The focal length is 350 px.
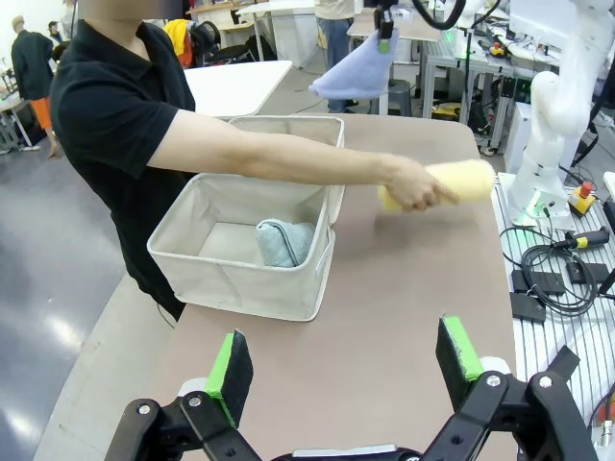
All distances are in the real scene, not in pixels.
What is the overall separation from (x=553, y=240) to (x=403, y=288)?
0.56 m

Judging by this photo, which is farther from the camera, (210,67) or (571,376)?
(210,67)

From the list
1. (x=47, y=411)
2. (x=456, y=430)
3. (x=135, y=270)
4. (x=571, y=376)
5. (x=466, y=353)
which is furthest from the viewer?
(x=47, y=411)

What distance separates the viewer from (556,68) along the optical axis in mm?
1639

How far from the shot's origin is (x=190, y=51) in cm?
330.2

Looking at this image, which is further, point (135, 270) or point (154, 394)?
point (135, 270)

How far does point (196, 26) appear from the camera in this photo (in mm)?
3176

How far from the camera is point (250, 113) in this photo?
3.766 ft

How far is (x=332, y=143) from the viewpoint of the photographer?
809 millimetres

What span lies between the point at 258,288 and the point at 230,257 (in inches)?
7.08

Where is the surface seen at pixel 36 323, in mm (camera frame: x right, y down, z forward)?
(-1645, 543, 1627)

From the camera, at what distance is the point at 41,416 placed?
1224 millimetres

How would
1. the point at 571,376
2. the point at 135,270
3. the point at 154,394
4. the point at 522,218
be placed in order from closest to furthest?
the point at 154,394, the point at 571,376, the point at 135,270, the point at 522,218

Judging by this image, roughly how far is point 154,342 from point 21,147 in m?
3.94

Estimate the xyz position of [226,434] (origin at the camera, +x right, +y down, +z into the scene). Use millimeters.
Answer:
(-20, 51, 76)

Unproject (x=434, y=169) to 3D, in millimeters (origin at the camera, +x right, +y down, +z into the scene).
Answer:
(258, -130, 654)

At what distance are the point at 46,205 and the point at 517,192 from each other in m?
3.28

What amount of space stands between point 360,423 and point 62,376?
1.71m

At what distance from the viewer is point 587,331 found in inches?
24.10

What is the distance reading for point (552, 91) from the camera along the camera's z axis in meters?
0.64

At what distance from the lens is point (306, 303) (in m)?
0.54

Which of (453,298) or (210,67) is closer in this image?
(453,298)

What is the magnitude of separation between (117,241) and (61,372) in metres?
0.93
